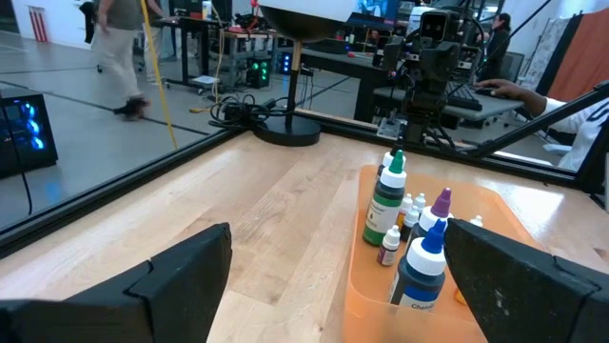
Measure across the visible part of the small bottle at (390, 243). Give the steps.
Physical size: about 4.9 cm
Edges: (384, 265), (395, 225)
Size in pixels = sqrt((395 - 384)^2 + (265 - 225)^2) = 41 px
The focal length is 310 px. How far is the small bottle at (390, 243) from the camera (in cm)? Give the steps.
Depth = focal length * physical size / size in pixels = 310 * 4.9 / 41 = 37.0 cm
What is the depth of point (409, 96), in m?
0.68
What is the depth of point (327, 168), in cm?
57.0
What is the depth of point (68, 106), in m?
3.06
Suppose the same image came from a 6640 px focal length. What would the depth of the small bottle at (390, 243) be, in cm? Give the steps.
Depth = focal length * physical size / size in pixels = 6640 * 4.9 / 41 = 793.6 cm
